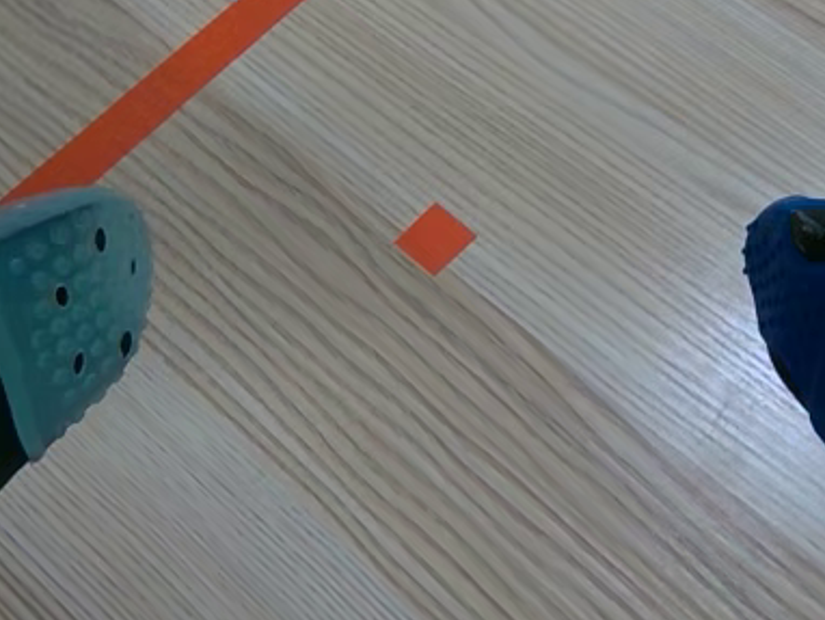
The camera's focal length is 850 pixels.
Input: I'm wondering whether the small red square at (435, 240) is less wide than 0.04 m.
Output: Yes
